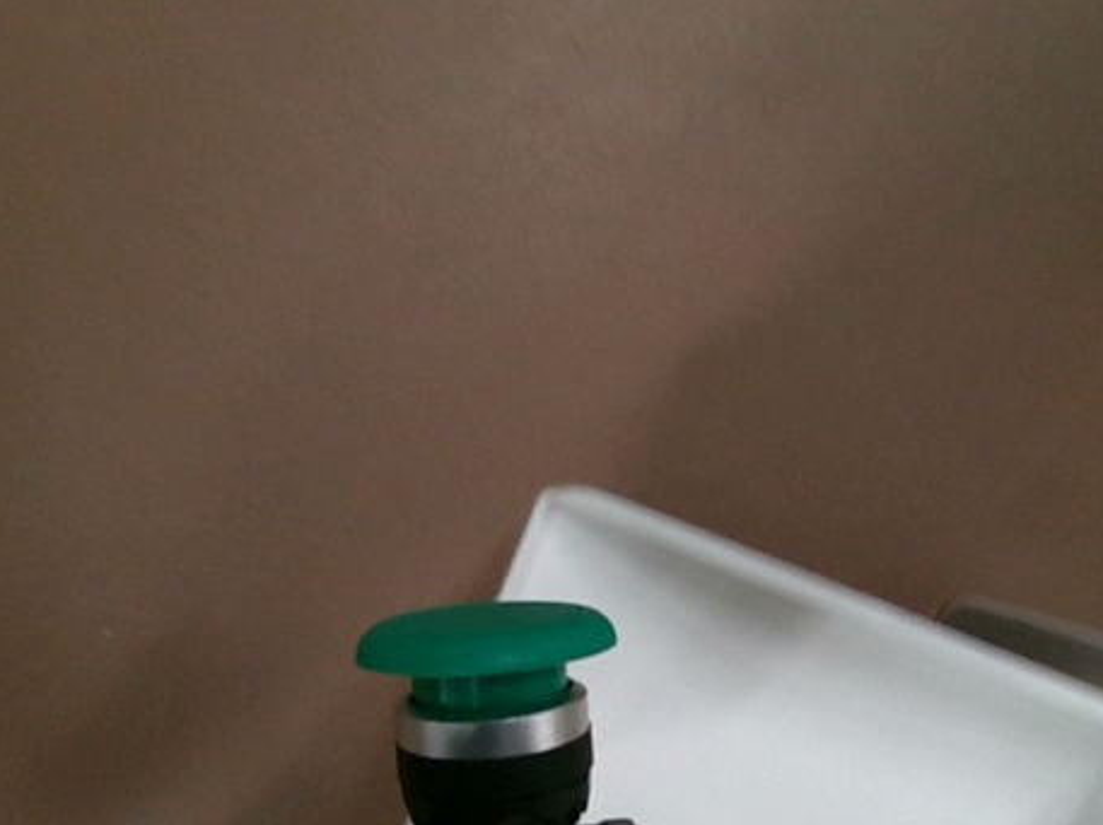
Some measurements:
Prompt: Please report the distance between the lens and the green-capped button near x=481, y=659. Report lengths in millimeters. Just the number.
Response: 130

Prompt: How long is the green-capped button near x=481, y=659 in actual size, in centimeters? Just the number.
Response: 3.4

